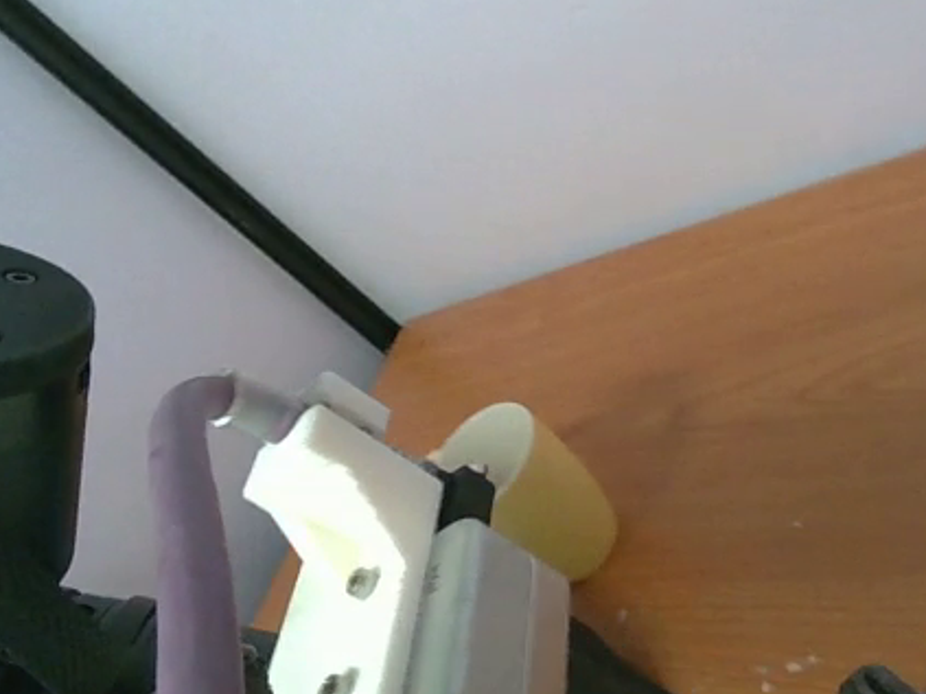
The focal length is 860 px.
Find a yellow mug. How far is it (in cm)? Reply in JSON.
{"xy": [554, 511], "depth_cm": 49.1}
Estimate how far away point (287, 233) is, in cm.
91.3
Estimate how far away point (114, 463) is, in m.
0.778
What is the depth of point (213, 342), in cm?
86.2
